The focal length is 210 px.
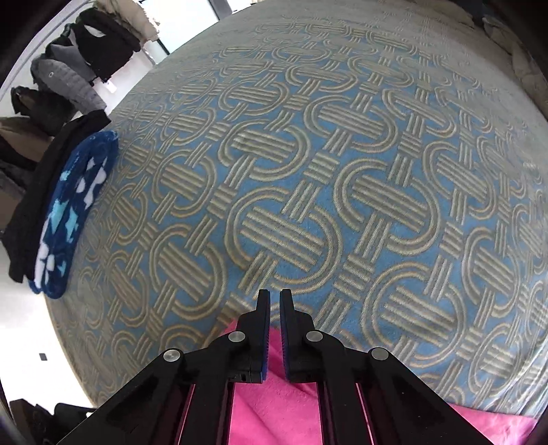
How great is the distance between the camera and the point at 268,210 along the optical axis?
0.158 meters

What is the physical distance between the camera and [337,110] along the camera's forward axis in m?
0.165

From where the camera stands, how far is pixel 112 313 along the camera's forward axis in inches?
6.93

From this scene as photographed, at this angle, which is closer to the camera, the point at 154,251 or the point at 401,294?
the point at 401,294

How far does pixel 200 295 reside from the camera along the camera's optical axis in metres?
0.156

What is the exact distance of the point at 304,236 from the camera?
0.481 ft

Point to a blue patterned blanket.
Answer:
(69, 219)

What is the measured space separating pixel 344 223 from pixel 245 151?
0.108m

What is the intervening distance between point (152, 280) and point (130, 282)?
35 mm

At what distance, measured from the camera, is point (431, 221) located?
0.405 feet

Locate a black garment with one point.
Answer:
(37, 191)

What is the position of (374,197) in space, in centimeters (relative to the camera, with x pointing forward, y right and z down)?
(14.0, 7.2, -3.1)

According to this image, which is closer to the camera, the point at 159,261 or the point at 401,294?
the point at 401,294

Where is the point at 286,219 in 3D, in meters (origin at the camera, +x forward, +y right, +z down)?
(0.153, 0.008, -0.015)

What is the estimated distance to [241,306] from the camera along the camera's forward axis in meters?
0.146

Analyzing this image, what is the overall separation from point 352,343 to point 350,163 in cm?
13.2

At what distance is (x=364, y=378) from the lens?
0.208 feet

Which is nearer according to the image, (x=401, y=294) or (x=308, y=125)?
(x=401, y=294)

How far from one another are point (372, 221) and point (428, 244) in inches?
1.82
